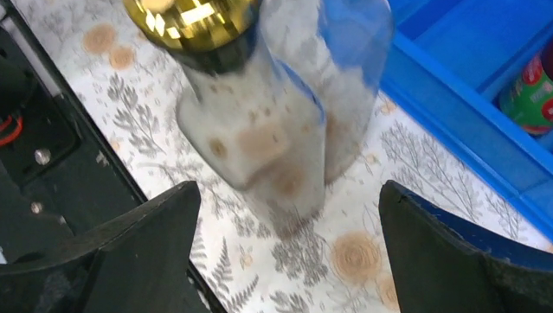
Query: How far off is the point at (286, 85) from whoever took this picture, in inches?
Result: 5.5 inches
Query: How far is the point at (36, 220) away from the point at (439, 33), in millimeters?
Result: 426 millimeters
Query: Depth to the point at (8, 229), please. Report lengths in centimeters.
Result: 35.3 centimeters
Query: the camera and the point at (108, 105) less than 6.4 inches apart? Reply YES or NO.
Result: NO
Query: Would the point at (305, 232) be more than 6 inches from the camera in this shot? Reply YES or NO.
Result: YES
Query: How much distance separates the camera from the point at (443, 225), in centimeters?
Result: 9.5 centimeters
